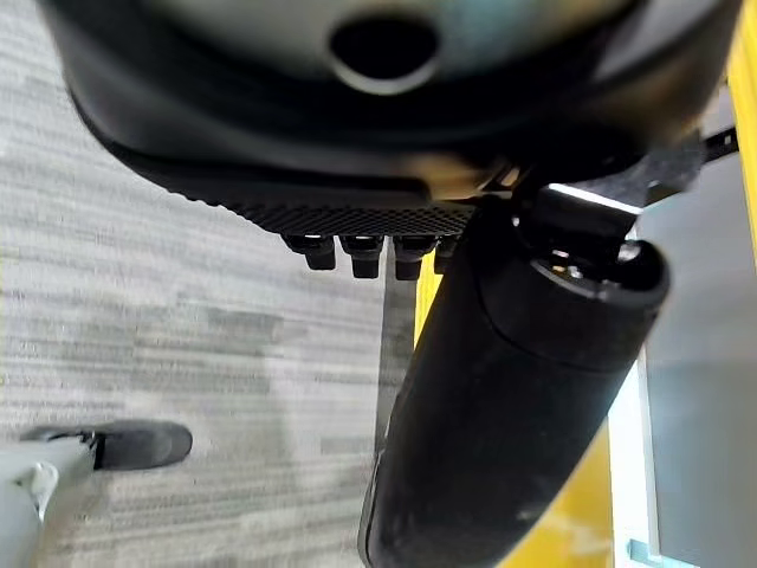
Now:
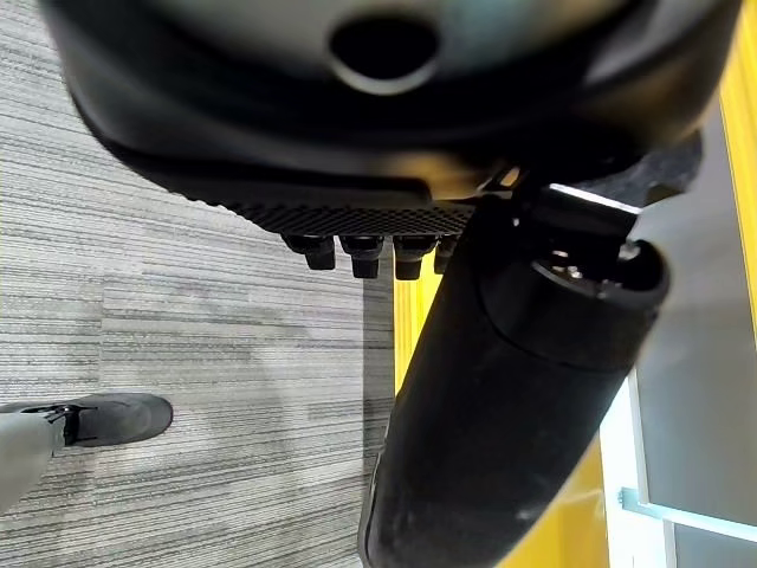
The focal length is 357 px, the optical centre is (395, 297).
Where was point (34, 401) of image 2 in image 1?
[63, 425]
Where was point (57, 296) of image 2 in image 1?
[94, 323]
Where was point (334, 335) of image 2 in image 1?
[350, 369]
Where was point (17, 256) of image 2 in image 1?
[61, 284]
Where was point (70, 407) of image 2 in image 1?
[97, 434]
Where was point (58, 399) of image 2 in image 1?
[86, 424]
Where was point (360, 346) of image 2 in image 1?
[374, 381]
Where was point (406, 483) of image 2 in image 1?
on the gripper
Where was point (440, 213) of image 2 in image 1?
on the gripper
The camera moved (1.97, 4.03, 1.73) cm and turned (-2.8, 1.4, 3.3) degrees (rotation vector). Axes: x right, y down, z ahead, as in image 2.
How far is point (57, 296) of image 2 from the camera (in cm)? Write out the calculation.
Same point in image 1: (94, 323)
Lens distortion: small
Corrected for the turn = (94, 323) rotated by (2.8, -1.4, -3.3) degrees = (81, 324)
Disparity in y = 324 - 296 = 28 px
Pixels from centre = 324 - 297 = 27 px
Depth = (focal length * move down - pixels from centre * move ahead) / disparity = (357 * 4.03 - 27 * 1.73) / 28 = (1438.71 - 46.71) / 28 = 1392 / 28 = 49.7 cm
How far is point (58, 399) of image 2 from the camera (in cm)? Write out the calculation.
Same point in image 1: (86, 424)
Lens distortion: small
Corrected for the turn = (86, 424) rotated by (2.8, -1.4, -3.3) degrees = (83, 425)
Disparity in y = 425 - 399 = 26 px
Pixels from centre = 425 - 297 = 128 px
Depth = (focal length * move down - pixels from centre * move ahead) / disparity = (357 * 4.03 - 128 * 1.73) / 26 = (1438.71 - 221.44) / 26 = 1217.27 / 26 = 46.8 cm
